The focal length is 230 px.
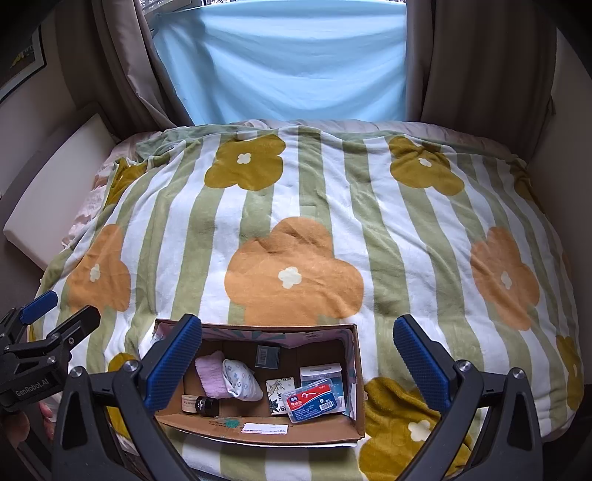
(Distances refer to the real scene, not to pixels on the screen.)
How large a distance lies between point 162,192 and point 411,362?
684mm

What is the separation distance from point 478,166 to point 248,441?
0.999 m

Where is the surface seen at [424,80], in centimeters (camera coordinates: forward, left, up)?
(61.8, -52.4, 70.2)

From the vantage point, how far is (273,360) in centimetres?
33.4

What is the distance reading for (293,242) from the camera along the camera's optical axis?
0.492 meters

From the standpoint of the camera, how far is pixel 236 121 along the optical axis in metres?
0.980

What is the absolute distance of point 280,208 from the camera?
0.535 metres

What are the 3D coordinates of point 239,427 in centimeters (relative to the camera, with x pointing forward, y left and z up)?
(25.6, 8.4, -25.9)

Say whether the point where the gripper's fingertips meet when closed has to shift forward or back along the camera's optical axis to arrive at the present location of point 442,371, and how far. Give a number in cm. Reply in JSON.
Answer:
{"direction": "back", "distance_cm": 6.5}

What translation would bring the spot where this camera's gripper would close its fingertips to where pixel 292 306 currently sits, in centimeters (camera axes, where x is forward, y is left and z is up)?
(27.7, 0.8, -6.1)

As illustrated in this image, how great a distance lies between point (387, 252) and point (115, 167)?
0.943m

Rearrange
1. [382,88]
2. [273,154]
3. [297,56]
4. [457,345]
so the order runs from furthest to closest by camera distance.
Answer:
1. [382,88]
2. [297,56]
3. [273,154]
4. [457,345]

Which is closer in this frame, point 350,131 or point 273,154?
point 273,154

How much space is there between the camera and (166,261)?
478mm

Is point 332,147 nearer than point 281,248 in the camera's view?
No

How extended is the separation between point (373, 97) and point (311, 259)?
2.935ft

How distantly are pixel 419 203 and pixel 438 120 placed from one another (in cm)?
60.2

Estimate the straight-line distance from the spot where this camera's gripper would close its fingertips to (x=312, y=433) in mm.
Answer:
237

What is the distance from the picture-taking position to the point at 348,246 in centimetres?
46.4

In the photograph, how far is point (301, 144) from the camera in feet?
2.186

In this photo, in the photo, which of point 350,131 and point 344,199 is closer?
point 344,199

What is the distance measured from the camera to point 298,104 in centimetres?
91.3

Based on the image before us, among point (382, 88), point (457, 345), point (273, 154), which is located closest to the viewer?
point (457, 345)

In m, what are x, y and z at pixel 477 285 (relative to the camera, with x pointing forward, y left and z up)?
(0.382, -0.402, -0.073)

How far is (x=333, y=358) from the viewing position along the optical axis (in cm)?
35.2

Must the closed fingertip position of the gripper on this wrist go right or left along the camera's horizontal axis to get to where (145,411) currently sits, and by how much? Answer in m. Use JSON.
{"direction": "left", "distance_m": 0.048}

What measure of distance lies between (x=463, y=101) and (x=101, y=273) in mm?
1431
